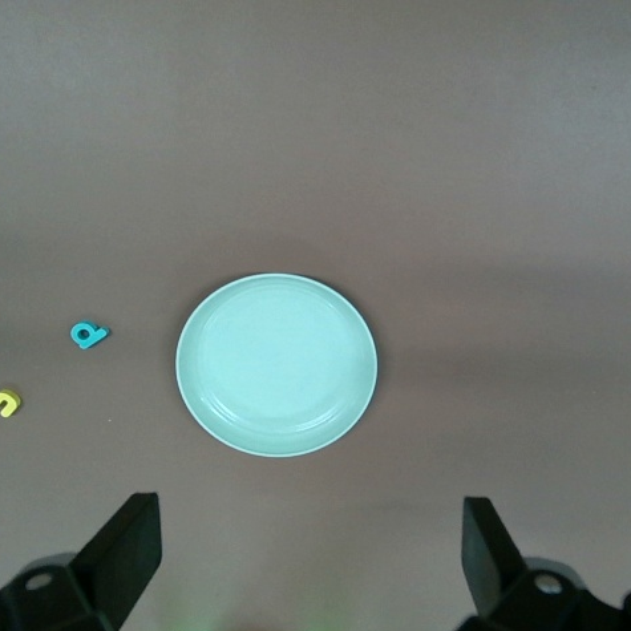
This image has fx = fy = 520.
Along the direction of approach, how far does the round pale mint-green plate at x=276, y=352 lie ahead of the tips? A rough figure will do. 37cm
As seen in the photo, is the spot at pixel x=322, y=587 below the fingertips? yes
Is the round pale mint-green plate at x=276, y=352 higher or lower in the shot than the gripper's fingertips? higher
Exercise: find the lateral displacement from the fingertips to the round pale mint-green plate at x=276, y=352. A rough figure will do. left 6cm
